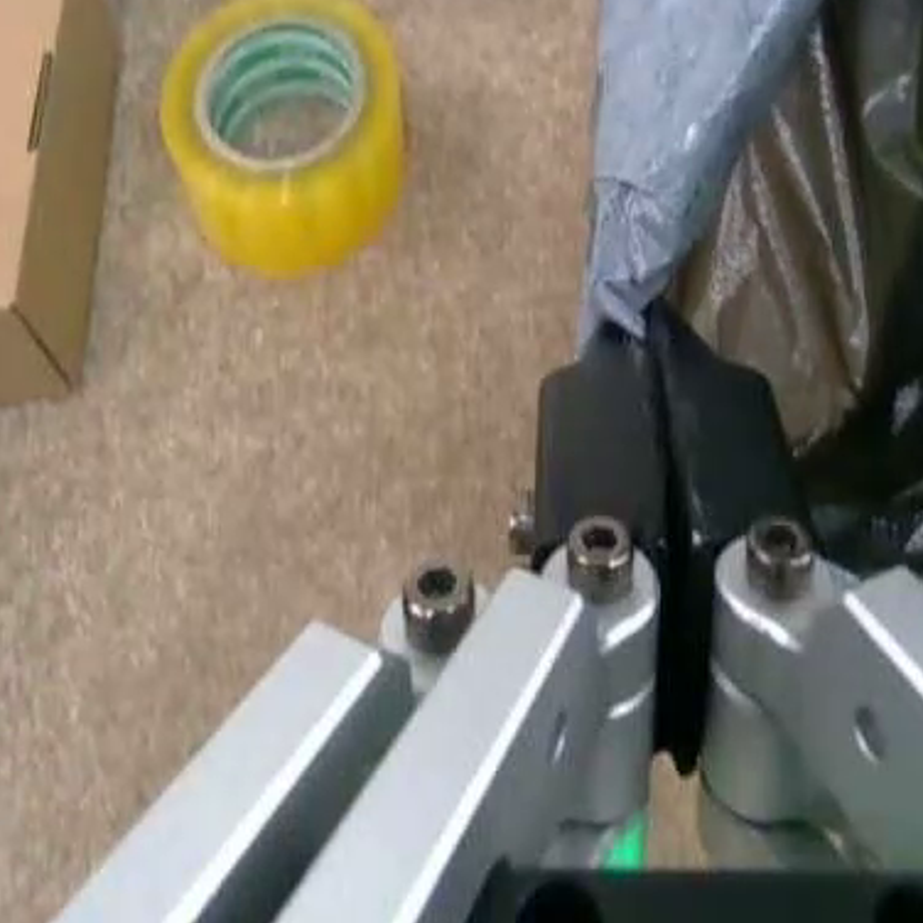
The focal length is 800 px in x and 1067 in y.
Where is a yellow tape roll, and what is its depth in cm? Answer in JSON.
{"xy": [283, 214], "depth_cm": 39.3}
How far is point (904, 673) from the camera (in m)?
0.071
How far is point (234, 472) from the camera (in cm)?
36.8
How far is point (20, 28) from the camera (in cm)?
39.6
